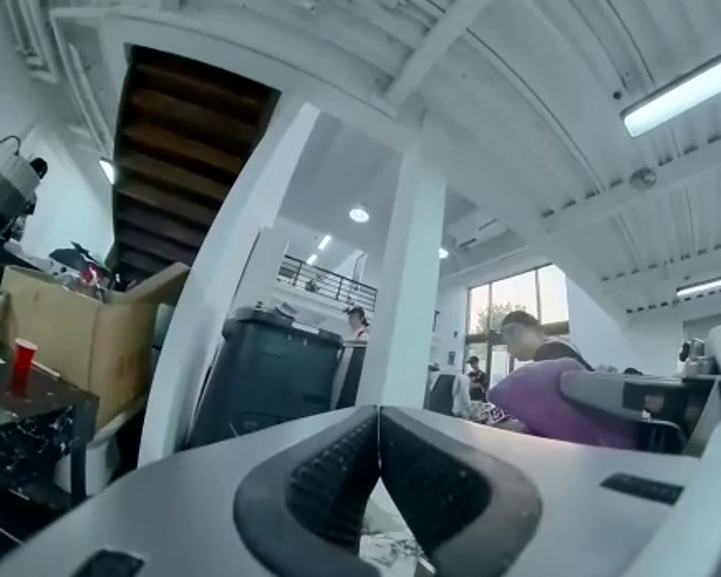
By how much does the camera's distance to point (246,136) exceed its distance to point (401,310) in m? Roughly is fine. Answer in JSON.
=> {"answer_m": 0.6}
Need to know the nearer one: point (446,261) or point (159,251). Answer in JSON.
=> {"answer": "point (159,251)"}
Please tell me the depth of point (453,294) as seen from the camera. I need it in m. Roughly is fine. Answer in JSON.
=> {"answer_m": 6.3}
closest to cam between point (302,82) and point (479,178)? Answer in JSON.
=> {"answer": "point (302,82)"}
